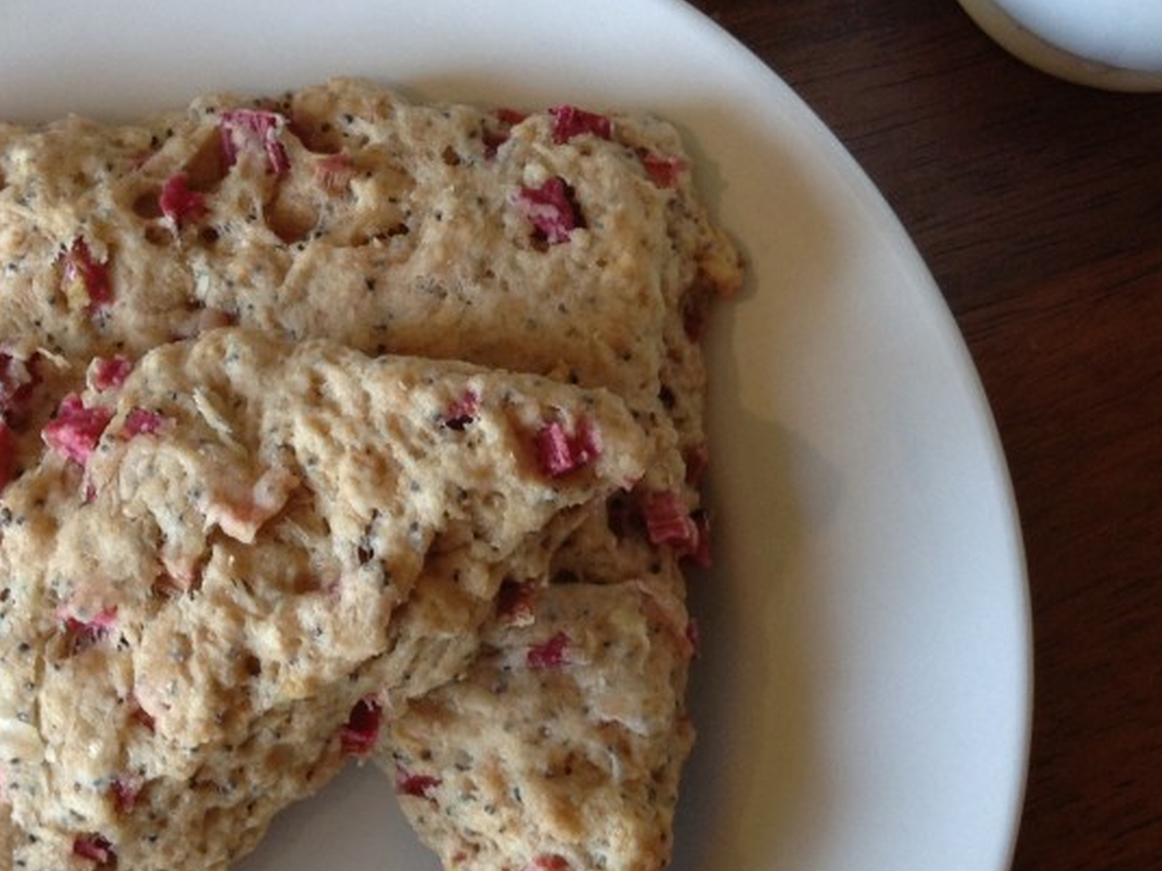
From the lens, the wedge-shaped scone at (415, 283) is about 277 mm away.
